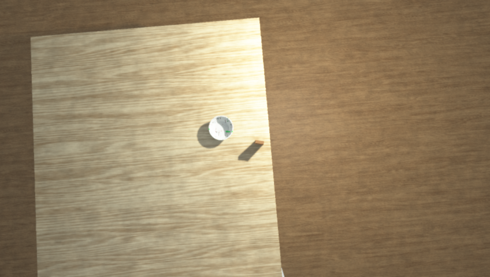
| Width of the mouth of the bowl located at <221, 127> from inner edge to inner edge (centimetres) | 9 |
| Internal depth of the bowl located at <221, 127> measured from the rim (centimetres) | 3 |
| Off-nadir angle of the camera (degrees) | 4 |
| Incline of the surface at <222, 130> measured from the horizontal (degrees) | 0 |
